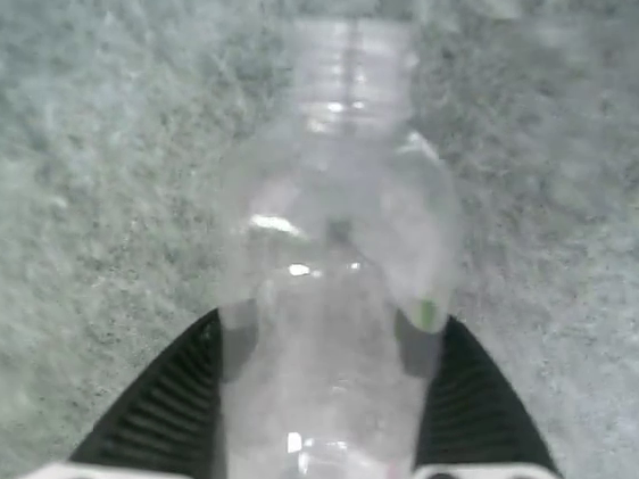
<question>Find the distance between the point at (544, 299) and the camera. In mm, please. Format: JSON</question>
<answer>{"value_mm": 146}</answer>
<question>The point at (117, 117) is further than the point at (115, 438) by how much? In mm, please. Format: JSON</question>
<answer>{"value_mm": 48}</answer>
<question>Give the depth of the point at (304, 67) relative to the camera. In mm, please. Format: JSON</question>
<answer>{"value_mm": 118}</answer>
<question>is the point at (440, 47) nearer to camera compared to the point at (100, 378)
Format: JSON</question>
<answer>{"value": true}</answer>
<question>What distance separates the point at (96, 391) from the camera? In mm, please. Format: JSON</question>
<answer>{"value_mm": 176}</answer>
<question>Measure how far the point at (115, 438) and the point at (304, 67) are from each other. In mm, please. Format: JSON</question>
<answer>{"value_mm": 84}</answer>
